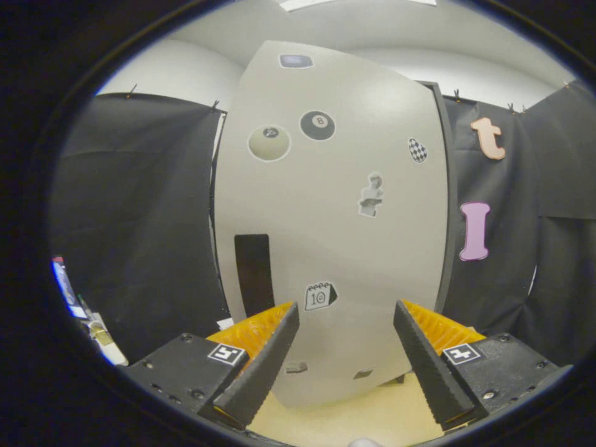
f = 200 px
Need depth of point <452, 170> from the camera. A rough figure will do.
27 cm.
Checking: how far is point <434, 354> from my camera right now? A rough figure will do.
Somewhere near 6 cm.
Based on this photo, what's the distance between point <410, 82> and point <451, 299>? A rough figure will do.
The distance is about 106 cm.
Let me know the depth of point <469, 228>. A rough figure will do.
Around 66 cm.
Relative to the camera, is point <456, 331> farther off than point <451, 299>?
no
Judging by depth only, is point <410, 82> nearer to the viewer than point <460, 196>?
yes
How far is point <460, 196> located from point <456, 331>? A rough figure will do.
I'd say 90 cm.
